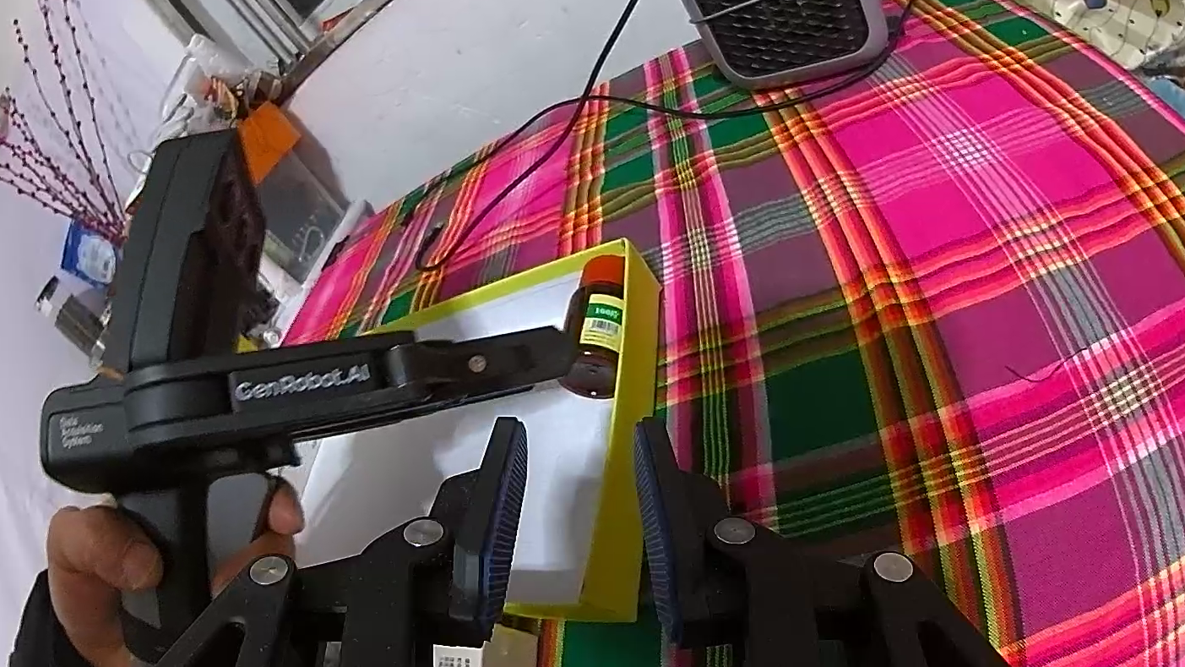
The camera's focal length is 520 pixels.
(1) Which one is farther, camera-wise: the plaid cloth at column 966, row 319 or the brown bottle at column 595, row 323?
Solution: Probably the brown bottle.
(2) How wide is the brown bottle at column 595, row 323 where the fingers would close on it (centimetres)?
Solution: My estimate is 2.3 centimetres.
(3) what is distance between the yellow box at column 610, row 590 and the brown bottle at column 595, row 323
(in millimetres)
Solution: They're about 98 millimetres apart.
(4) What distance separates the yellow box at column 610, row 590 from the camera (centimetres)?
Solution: It's 13.7 centimetres away.
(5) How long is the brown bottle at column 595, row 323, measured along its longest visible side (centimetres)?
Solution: 6.0 centimetres.
